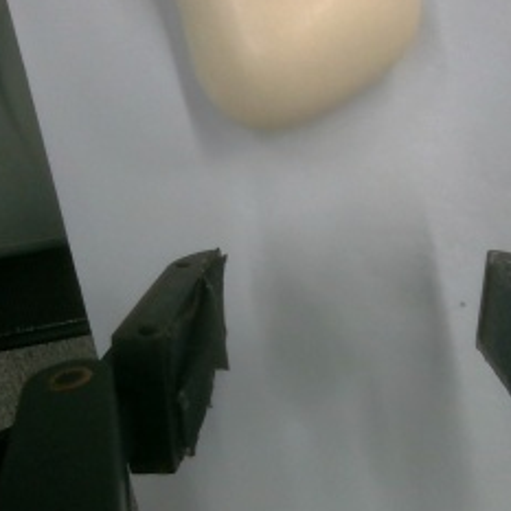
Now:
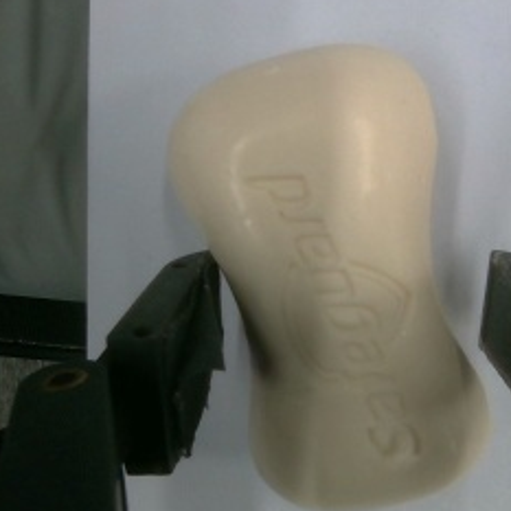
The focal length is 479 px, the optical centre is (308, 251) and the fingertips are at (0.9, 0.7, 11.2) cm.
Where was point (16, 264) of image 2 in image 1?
out of view
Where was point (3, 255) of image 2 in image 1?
out of view
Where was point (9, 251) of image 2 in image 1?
out of view
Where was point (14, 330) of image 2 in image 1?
[8, 321]
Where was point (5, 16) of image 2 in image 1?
out of view
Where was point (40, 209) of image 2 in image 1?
out of view
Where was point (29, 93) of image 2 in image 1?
out of view
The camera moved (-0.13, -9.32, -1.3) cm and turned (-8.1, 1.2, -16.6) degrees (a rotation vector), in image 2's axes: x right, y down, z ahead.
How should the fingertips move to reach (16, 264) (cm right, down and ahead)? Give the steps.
Same point in image 1: out of view, so can't triangulate
Estimated depth ~ 19.3 cm
Right of the camera = (x - centre x) * depth / focal length = (16 - 308) * 19.3 / 479 = -11.8 cm
Down from the camera = (y - centre y) * depth / focal length = (264 - 251) * 19.3 / 479 = 0.5 cm
Offset = (right, down, depth) - fingertips = (-11.8, 0.5, 19.3) - (0.9, 0.7, 11.2) = (-12.7, -0.2, 8.1) cm
Is that point where the fingertips would close? no
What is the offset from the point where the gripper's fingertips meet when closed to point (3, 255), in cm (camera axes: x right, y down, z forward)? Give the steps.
Same point in image 1: out of view, so can't triangulate
Estimated depth ~ 19.0 cm
Right of the camera = (x - centre x) * depth / focal length = (3 - 308) * 19.0 / 479 = -12.1 cm
Down from the camera = (y - centre y) * depth / focal length = (255 - 251) * 19.0 / 479 = 0.2 cm
Offset = (right, down, depth) - fingertips = (-12.1, 0.2, 19.0) - (0.9, 0.7, 11.2) = (-13.0, -0.5, 7.8) cm
Is that point where the fingertips would close? no
